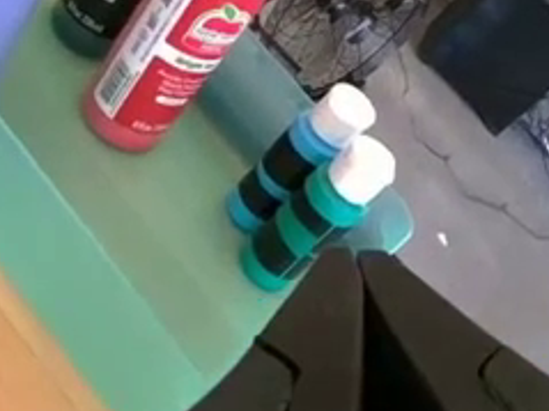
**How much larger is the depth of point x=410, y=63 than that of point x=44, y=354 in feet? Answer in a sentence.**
It's 8.0 feet deeper.

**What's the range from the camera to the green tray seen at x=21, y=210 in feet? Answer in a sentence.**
The depth is 1.0 feet.

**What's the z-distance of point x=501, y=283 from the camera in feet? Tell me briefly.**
Looks like 7.2 feet.

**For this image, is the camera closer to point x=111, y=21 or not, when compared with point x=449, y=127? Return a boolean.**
True

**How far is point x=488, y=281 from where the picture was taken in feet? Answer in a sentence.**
It's about 7.1 feet away.

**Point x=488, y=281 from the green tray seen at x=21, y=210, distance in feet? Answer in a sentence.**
My estimate is 6.6 feet.

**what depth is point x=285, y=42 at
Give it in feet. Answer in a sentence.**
It's 6.6 feet away.

